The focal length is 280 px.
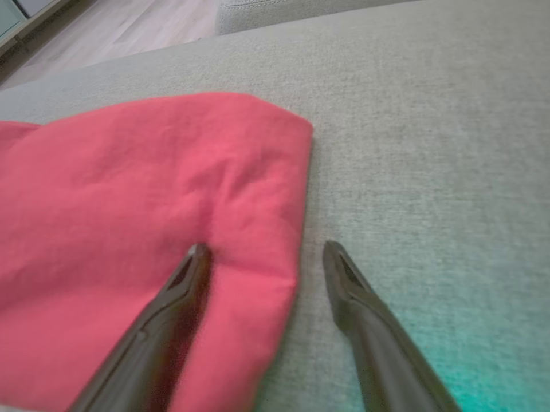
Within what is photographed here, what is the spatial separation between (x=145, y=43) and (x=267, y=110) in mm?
1617

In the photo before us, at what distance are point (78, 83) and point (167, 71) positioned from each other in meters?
0.12

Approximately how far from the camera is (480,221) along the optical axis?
94mm

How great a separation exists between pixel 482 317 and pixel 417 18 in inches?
7.79

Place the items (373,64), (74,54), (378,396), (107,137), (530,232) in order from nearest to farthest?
(378,396) < (530,232) < (107,137) < (373,64) < (74,54)

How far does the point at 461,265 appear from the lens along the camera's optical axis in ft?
0.29

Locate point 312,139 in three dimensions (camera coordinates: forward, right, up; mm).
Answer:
(135, 17, 31)

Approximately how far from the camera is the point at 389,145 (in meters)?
0.12

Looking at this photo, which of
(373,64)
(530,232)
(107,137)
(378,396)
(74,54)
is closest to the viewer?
(378,396)

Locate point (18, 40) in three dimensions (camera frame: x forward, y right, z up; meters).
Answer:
(1.757, -1.662, 1.078)

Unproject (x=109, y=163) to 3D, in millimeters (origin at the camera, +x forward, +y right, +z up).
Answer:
(108, -64, 16)

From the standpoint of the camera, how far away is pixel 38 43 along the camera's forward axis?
195.1cm

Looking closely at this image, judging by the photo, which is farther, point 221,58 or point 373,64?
point 221,58

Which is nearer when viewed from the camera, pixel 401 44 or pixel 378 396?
pixel 378 396

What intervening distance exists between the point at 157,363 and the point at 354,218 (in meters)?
0.08

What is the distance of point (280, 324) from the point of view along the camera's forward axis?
79 mm

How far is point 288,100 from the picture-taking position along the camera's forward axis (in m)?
0.16

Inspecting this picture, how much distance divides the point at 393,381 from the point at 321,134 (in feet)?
0.34

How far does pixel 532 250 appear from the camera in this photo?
3.38 inches

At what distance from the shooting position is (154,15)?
63.83 inches

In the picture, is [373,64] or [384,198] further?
[373,64]

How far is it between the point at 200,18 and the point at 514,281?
167.8cm

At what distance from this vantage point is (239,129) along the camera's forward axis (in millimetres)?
108
